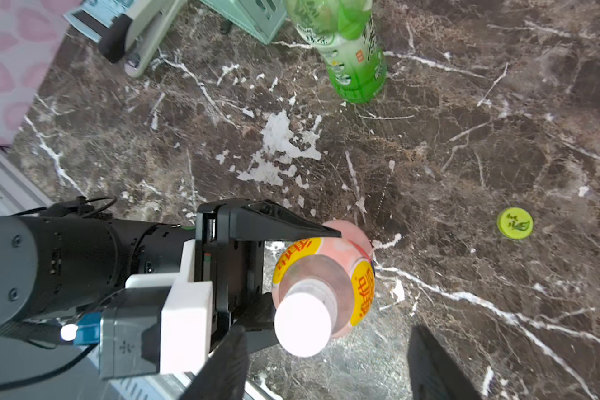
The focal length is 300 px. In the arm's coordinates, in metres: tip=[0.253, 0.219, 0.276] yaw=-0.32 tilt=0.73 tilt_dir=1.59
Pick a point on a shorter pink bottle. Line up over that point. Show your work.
Shorter pink bottle: pixel (324, 273)
Spot straight below the gripper: (378, 288)
Gap right in the picture ≈ -0.027 m
Gap up in the picture ≈ 0.013 m
Picture right, in the arm's axes = (cos(yaw), sin(yaw)) = (cos(-0.32), sin(-0.32)) = (0.949, -0.315)
Picture up, in the arm's axes = (-sin(yaw), cos(yaw)) = (0.315, 0.949)
Move = gap right × picture right + gap up × picture up = -0.027 × (0.949, -0.315) + 0.013 × (0.315, 0.949) = (-0.022, 0.021) m
Goal = tip + move = (0.253, 0.219) + (-0.022, 0.021) = (0.231, 0.240) m
Distance to move = √((-0.022)² + 0.021²) = 0.030 m
Lined up already (within 0.02 m)? 0.030 ≥ 0.02, so no
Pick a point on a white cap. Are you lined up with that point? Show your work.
White cap: pixel (306, 314)
Spot straight below the gripper: (378, 288)
Gap right in the picture ≈ -0.028 m
Gap up in the picture ≈ -0.003 m
Picture right, in the arm's axes = (cos(yaw), sin(yaw)) = (cos(-0.32), sin(-0.32)) = (0.949, -0.315)
Picture up, in the arm's axes = (-sin(yaw), cos(yaw)) = (0.315, 0.949)
Move = gap right × picture right + gap up × picture up = -0.028 × (0.949, -0.315) + (-0.003) × (0.315, 0.949) = (-0.028, 0.006) m
Goal = tip + move = (0.253, 0.219) + (-0.028, 0.006) = (0.225, 0.225) m
Distance to move = √((-0.028)² + 0.006²) = 0.029 m
Lined up (within 0.02 m)? 0.029 ≥ 0.02, so no
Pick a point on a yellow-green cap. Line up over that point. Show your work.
Yellow-green cap: pixel (514, 220)
Spot straight below the gripper: (378, 288)
Gap right in the picture ≈ 0.123 m
Gap up in the picture ≈ 0.051 m
Picture right, in the arm's axes = (cos(yaw), sin(yaw)) = (cos(-0.32), sin(-0.32)) = (0.949, -0.315)
Picture up, in the arm's axes = (-sin(yaw), cos(yaw)) = (0.315, 0.949)
Move = gap right × picture right + gap up × picture up = 0.123 × (0.949, -0.315) + 0.051 × (0.315, 0.949) = (0.133, 0.010) m
Goal = tip + move = (0.253, 0.219) + (0.133, 0.010) = (0.386, 0.229) m
Distance to move = √(0.133² + 0.010²) = 0.133 m
Lined up already (within 0.02 m)? 0.133 ≥ 0.02, so no
